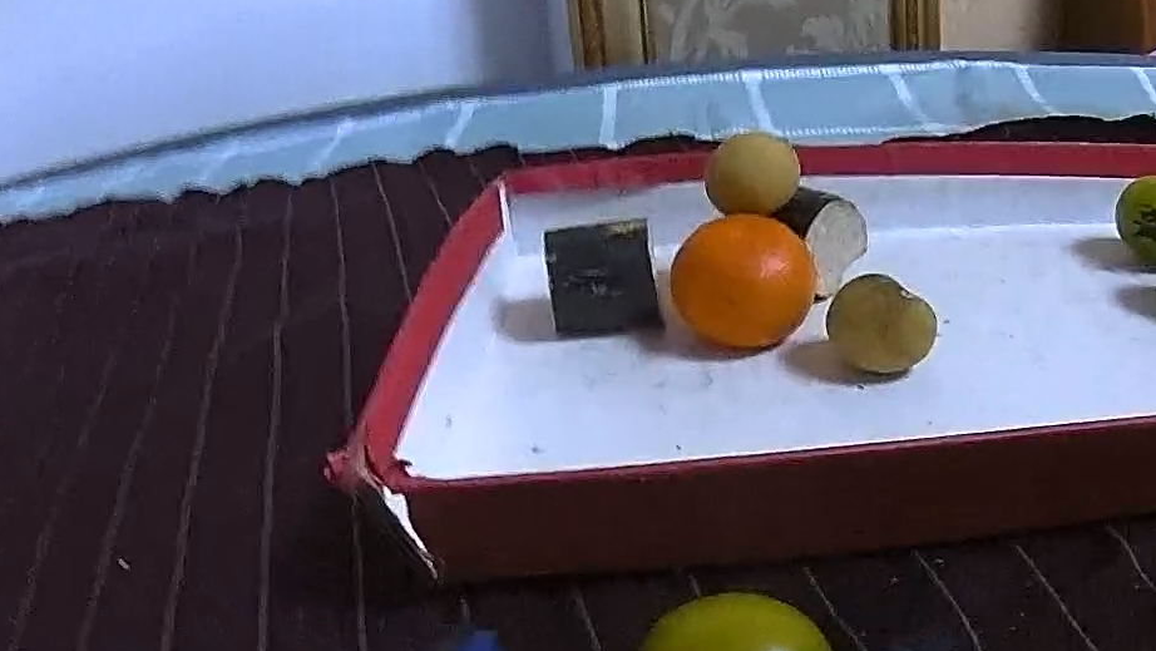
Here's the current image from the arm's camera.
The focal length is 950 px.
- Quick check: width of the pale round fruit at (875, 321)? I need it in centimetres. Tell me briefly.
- Probably around 3.0 cm.
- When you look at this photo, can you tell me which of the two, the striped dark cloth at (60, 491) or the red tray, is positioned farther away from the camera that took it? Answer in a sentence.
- The farther one is the red tray.
